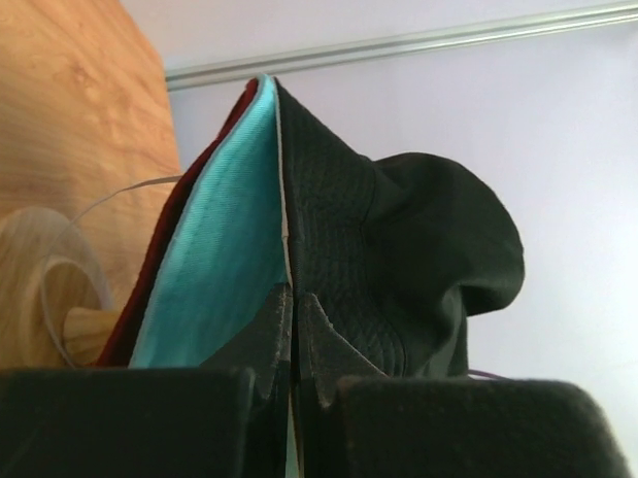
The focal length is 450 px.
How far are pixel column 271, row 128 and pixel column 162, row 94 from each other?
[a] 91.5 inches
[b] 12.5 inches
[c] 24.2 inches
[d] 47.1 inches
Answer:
c
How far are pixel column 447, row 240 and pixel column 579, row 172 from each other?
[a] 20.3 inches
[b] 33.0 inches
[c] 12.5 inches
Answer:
b
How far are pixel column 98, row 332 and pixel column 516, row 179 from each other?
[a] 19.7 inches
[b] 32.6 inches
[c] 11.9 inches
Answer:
b
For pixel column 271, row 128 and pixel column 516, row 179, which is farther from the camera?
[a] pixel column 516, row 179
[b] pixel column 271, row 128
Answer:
a
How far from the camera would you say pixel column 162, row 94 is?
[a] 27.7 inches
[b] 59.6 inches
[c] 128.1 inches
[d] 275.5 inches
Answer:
a
